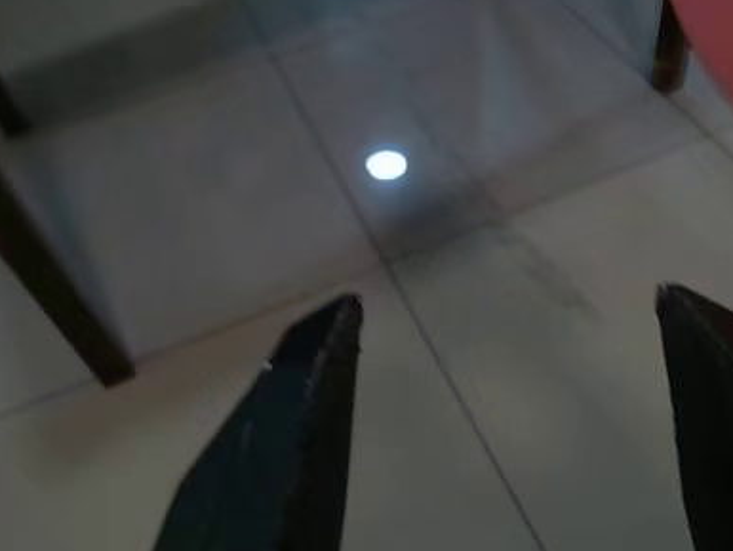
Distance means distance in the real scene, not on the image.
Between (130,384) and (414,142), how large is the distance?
498mm

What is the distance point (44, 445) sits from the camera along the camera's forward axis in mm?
905

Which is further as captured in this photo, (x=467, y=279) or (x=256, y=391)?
(x=467, y=279)

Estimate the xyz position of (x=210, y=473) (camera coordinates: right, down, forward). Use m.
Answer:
(-0.014, 0.018, 0.073)

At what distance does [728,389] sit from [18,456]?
0.938m

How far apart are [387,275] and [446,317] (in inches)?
3.85

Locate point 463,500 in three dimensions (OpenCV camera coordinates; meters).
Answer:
(0.101, 0.230, 0.809)

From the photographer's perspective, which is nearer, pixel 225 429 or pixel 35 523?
pixel 225 429

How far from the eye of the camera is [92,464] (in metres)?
0.883

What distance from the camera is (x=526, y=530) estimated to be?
2.570 feet

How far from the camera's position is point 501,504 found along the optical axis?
2.631ft

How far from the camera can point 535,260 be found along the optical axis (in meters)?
0.960

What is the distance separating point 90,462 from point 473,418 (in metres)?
0.415

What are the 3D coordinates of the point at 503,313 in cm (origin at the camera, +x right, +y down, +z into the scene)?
(16.4, 4.5, 92.1)

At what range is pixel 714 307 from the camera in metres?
0.096

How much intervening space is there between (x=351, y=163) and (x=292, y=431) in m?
1.046

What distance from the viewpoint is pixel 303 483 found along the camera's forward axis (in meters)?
0.079

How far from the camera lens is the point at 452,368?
0.889m

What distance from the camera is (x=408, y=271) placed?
976 millimetres

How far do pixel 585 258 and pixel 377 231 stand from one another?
0.884 feet
